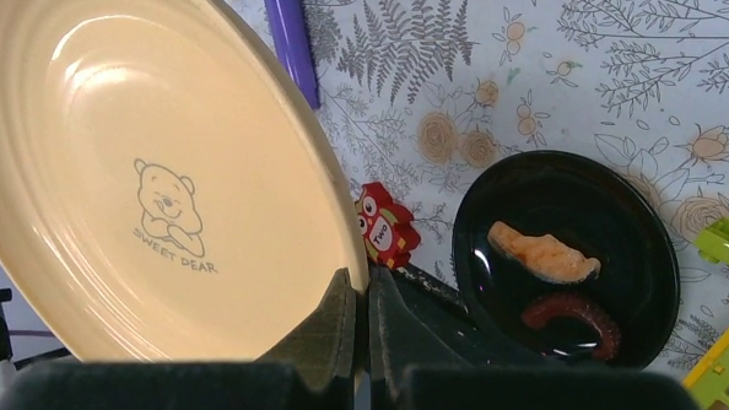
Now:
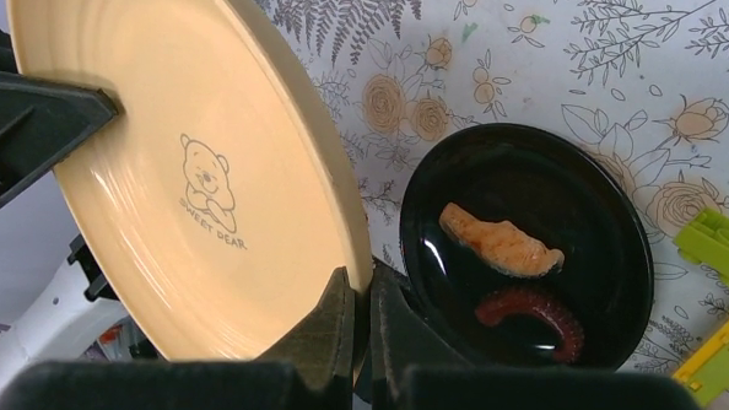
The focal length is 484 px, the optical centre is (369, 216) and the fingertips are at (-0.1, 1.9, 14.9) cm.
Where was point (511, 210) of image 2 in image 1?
[552, 225]
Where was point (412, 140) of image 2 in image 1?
[463, 167]
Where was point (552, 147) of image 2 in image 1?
[588, 170]
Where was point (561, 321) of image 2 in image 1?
[599, 320]
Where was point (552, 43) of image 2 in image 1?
[585, 83]
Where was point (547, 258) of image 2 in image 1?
[586, 266]
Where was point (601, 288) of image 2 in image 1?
[634, 291]
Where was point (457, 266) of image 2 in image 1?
[504, 277]
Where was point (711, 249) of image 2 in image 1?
[727, 250]
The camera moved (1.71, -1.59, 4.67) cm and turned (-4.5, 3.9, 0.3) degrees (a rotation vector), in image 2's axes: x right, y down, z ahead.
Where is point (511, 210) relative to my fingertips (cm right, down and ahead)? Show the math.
Same point in image 1: (552, 225)
Lens distortion: small
Corrected for the turn = (552, 225) rotated by (4.5, -3.9, -0.3) degrees = (515, 186)
Shift in y = 186 - 210 = -24 px
Pixels from centre = 186 - 216 = -30 px
Depth = (focal length × move down - pixels from centre × move ahead) / shift = (484 × (-1.59) - (-30) × 4.67) / (-24) = (-769.56 - (-140.1)) / (-24) = -629.46 / (-24) = 26.2 cm
Right of the camera = (x - centre x) × depth / focal length = (511 - 369) × 26.2 / 484 = 7.7 cm
Down from the camera = (y - centre y) × depth / focal length = (210 - 216) × 26.2 / 484 = -0.3 cm
Offset = (right, down, depth) - fingertips = (7.7, -0.3, 26.2) - (-0.1, 1.9, 14.9) = (7.8, -2.2, 11.3) cm
Between the fingers? no
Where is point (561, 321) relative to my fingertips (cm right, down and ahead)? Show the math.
Same point in image 1: (599, 320)
Lens distortion: small
Corrected for the turn = (599, 320) rotated by (4.5, -3.9, -0.3) degrees = (558, 277)
Shift in y = 277 - 321 = -44 px
Pixels from centre = 277 - 216 = 61 px
Depth = (focal length × move down - pixels from centre × move ahead) / shift = (484 × (-1.59) - 61 × 4.67) / (-44) = (-769.56 - 284.87) / (-44) = -1054.43 / (-44) = 24.0 cm
Right of the camera = (x - centre x) × depth / focal length = (561 - 369) × 24.0 / 484 = 9.5 cm
Down from the camera = (y - centre y) × depth / focal length = (321 - 216) × 24.0 / 484 = 5.2 cm
Offset = (right, down, depth) - fingertips = (9.5, 5.2, 24.0) - (-0.1, 1.9, 14.9) = (9.6, 3.3, 9.1) cm
Between the fingers? no
